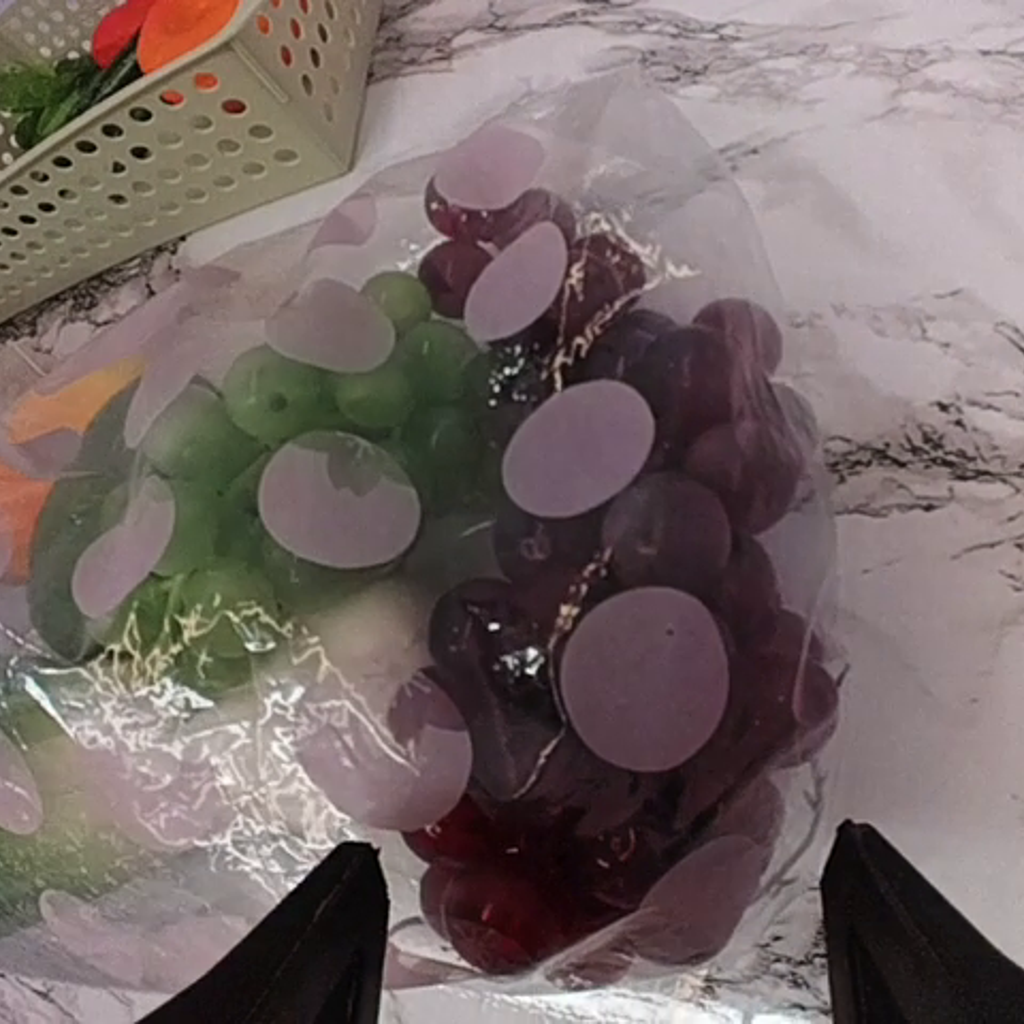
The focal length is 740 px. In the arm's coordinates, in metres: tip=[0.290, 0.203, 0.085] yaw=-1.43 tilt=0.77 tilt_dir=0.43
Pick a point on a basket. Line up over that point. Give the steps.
Basket: at (248, 122)
Going straight down, the gripper lands at: (684, 801)
Error right in the picture ~ -0.127 m
Error up in the picture ~ 0.202 m
Picture right, in the arm's axes = (cos(yaw), sin(yaw)) = (cos(-1.43), sin(-1.43)) = (0.140, -0.990)
Picture up, in the arm's axes = (-sin(yaw), cos(yaw)) = (0.990, 0.140)
Move = error right * picture right + error up * picture up = -0.127 * (0.140, -0.990) + 0.202 * (0.990, 0.140) = (0.182, 0.154) m
New position = tip + move = (0.290, 0.203) + (0.182, 0.154) = (0.472, 0.357) m
Distance to move = sqrt(0.182**2 + 0.154**2) = 0.238 m
Lined up before moving (within 0.02 m)? 0.238 >= 0.02, so no
